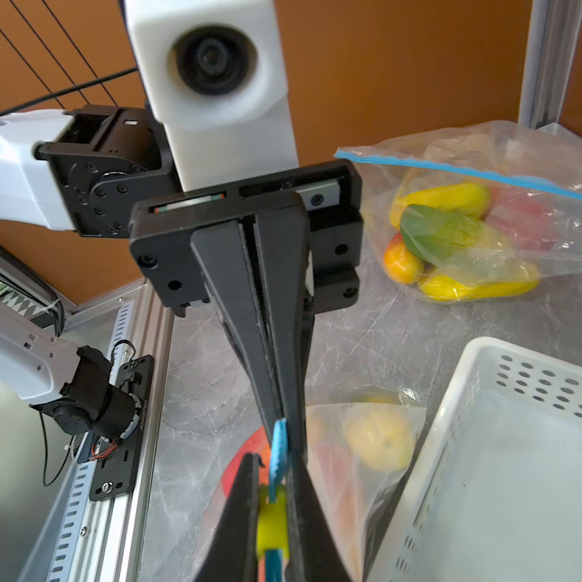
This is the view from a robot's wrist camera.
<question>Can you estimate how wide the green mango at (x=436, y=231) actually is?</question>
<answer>77 mm</answer>
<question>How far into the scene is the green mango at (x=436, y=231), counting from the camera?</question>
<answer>341 mm</answer>
